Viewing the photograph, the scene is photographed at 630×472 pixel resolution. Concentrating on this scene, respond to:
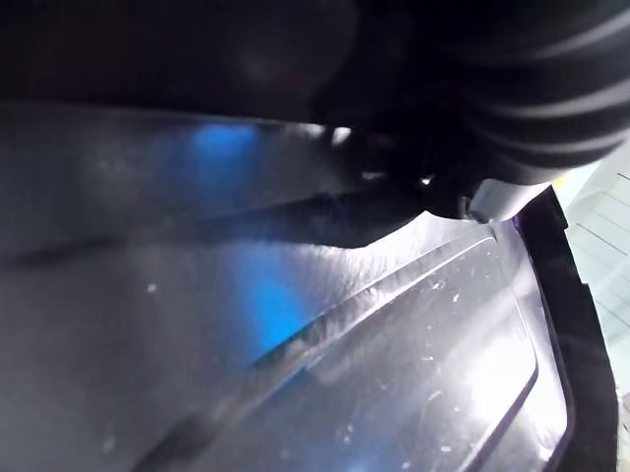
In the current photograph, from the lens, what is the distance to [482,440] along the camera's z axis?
0.344 ft

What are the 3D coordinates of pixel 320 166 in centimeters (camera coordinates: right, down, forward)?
(0.0, -2.2, 7.7)

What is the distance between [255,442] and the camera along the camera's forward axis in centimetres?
6.0

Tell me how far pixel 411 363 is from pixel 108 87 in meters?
0.094

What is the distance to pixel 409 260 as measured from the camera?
97 mm

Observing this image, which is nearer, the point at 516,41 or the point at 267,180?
the point at 516,41

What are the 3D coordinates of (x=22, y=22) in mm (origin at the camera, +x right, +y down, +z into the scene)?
(-36, -28, 36)

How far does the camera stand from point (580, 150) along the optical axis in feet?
0.175

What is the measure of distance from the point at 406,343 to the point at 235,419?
0.174 feet

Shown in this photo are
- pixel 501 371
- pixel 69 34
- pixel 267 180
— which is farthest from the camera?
pixel 501 371

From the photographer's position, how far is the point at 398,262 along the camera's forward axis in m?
0.093

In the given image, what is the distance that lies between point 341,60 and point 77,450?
0.080 meters

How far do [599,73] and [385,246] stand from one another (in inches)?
2.23

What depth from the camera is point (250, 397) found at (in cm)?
6.1

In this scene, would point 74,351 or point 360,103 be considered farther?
point 360,103

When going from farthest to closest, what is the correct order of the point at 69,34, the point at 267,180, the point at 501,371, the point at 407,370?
the point at 501,371
the point at 407,370
the point at 267,180
the point at 69,34

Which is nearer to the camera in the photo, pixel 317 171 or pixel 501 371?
pixel 317 171

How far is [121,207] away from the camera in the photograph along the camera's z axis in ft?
0.168

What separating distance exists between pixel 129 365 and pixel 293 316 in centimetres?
3.2

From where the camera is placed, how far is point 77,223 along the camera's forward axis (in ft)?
0.156

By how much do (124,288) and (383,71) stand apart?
0.064 meters

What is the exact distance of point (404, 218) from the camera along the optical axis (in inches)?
3.75

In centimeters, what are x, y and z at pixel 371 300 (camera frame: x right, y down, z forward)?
(1.4, 1.3, 8.6)
